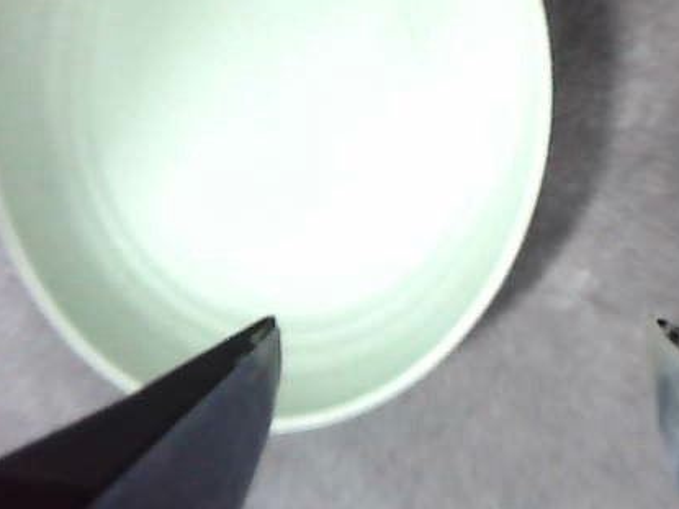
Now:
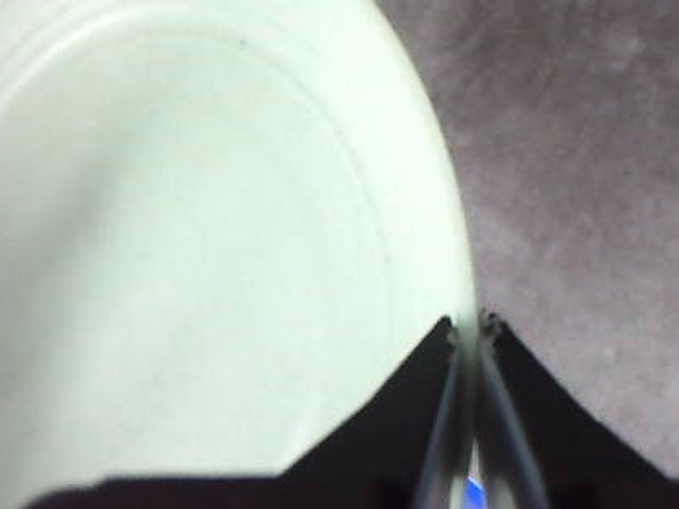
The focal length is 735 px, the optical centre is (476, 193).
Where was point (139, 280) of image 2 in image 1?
out of view
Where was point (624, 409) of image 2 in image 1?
out of view
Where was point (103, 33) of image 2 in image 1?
out of view
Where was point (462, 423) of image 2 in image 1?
on the gripper
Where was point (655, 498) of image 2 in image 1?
on the gripper
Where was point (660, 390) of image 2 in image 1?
out of view
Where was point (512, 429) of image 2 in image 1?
on the gripper
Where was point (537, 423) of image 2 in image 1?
on the gripper
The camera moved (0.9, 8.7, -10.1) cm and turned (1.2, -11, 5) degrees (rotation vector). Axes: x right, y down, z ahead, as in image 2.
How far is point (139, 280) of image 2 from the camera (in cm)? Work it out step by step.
Match in image 1: out of view, so can't triangulate
Depth by eye ≈ 19.3 cm
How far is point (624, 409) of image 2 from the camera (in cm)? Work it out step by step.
Match in image 1: out of view, so can't triangulate
Depth by eye ≈ 32.4 cm
